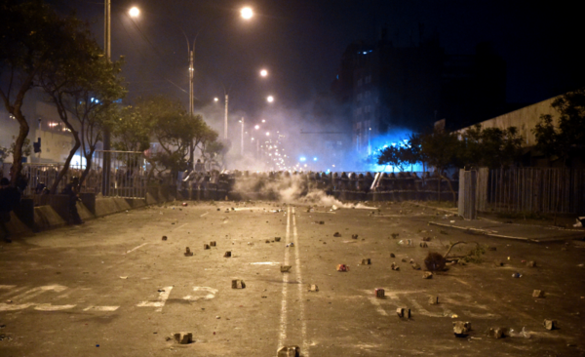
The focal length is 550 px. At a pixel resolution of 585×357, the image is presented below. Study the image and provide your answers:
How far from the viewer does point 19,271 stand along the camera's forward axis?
9891mm

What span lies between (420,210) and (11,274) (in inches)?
876

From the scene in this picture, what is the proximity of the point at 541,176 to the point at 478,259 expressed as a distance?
43.1 feet

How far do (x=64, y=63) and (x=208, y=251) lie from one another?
29.0 ft

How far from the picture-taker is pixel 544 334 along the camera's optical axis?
20.7ft

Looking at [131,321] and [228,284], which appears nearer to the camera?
[131,321]

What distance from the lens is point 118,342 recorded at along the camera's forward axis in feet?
18.9

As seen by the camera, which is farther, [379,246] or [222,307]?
[379,246]

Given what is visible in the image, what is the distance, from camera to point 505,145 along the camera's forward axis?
26.4 meters

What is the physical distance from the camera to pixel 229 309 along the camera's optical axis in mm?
7277

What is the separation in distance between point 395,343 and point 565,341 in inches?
74.0

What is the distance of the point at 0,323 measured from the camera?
646 cm

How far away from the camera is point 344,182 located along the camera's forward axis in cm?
4050

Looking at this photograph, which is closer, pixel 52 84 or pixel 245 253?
pixel 245 253

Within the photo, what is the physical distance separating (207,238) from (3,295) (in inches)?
292

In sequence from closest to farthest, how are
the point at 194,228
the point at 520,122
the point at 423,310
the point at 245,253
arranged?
the point at 423,310
the point at 245,253
the point at 194,228
the point at 520,122

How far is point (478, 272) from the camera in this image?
1041 centimetres

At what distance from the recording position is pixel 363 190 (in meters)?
39.4

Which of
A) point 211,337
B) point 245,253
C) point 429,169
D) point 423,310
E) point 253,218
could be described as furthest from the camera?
point 429,169

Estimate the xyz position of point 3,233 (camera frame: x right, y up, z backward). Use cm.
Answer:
(-741, -141, -1421)

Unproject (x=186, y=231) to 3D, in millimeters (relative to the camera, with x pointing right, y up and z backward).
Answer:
(-3214, -1614, -16844)

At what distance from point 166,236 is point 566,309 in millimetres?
9947

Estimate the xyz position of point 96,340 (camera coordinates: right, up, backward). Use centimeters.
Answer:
(-207, -171, -583)
